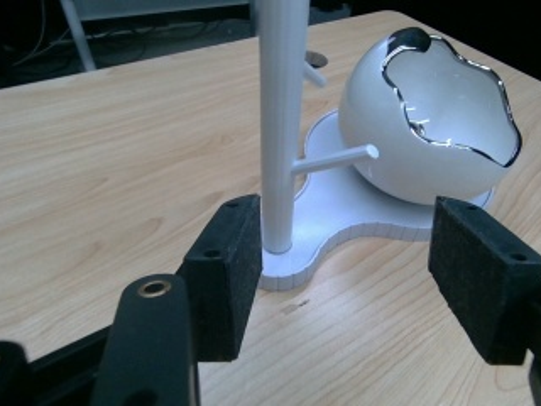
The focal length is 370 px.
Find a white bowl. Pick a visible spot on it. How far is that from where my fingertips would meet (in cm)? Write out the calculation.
Where the fingertips would meet: at (342, 227), depth: about 11.4 cm
White bowl: at (423, 107), depth: about 31.2 cm
Ahead = object depth - fingertip depth = 31.2 - 11.4 = 19.8 cm
Right of the fingertips: about 8.6 cm
Down from the fingertips: about -8.9 cm
Straight-line distance = sqrt(ahead^2 + right^2 + down^2) = sqrt(19.8^2 + 8.6^2 + (-8.9)^2) = 23.3 cm
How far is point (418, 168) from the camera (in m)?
0.227
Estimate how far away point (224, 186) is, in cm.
29.8
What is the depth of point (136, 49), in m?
1.818
